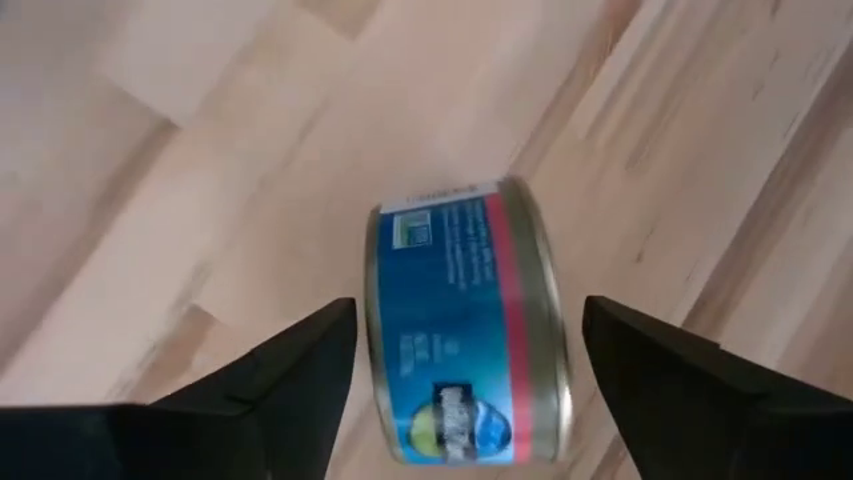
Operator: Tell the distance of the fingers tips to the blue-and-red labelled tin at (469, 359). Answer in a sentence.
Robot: The blue-and-red labelled tin sits 0.016 metres from the gripper's fingertips.
